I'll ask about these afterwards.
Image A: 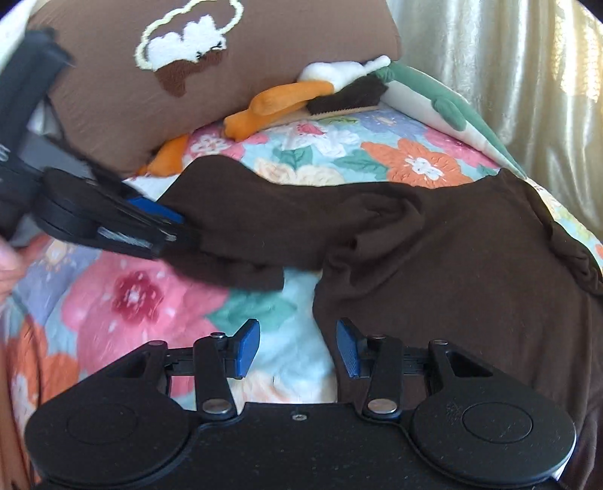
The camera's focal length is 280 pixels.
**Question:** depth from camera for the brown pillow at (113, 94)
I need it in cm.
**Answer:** About 24.0 centimetres.

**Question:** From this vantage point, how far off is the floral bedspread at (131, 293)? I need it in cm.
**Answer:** About 19.0 centimetres.

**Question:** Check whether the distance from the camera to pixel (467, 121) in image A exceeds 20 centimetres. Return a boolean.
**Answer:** True

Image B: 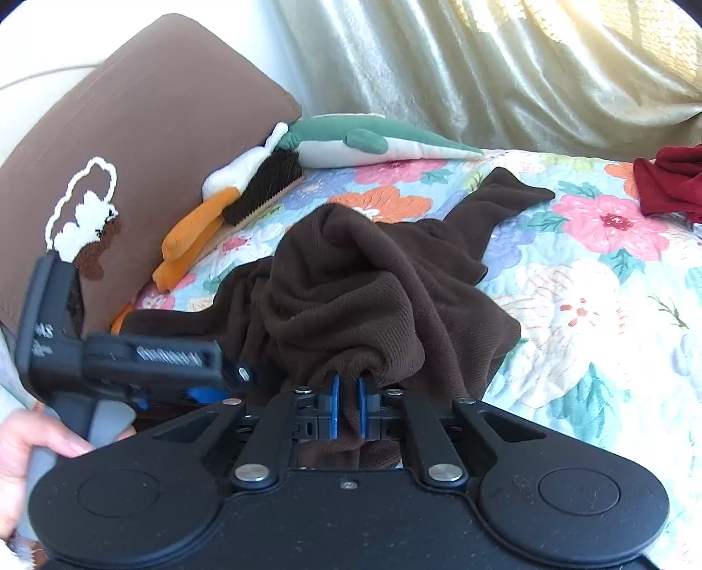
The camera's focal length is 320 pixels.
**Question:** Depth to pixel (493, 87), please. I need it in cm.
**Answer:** About 58.7 centimetres.

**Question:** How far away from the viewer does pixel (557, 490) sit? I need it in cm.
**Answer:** About 4.5 centimetres.

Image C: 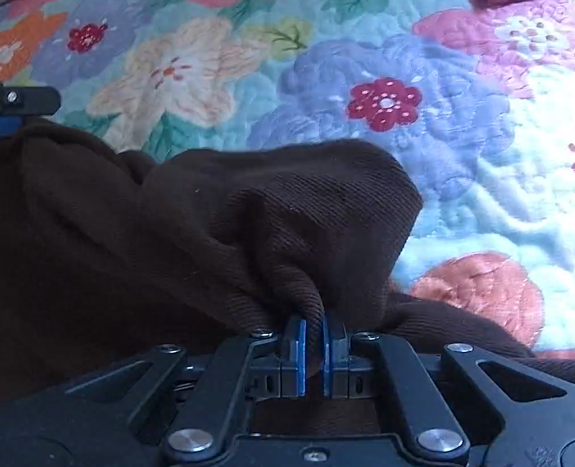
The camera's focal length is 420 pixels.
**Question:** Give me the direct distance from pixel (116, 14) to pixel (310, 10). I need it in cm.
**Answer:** About 23.3 centimetres.

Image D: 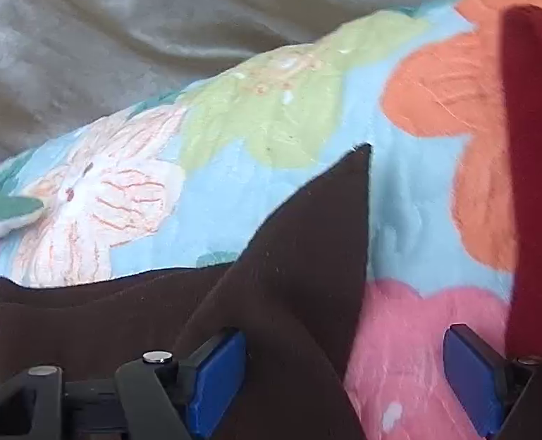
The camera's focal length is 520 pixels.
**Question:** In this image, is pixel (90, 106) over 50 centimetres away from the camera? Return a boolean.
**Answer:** True

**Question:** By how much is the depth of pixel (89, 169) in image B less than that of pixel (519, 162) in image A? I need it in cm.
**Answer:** 30.1 centimetres.

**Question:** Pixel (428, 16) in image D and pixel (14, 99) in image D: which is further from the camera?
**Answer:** Pixel (14, 99) in image D.

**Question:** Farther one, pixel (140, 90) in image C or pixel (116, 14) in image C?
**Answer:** Pixel (116, 14) in image C.

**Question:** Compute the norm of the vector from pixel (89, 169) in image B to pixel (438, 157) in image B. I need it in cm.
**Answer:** About 53.1 centimetres.

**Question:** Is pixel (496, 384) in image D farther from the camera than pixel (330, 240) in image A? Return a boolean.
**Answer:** False

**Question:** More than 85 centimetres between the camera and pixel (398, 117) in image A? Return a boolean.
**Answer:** False

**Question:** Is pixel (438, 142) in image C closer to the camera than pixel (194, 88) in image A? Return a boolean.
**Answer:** True

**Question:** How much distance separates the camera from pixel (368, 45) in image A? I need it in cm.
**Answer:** About 41.4 centimetres.

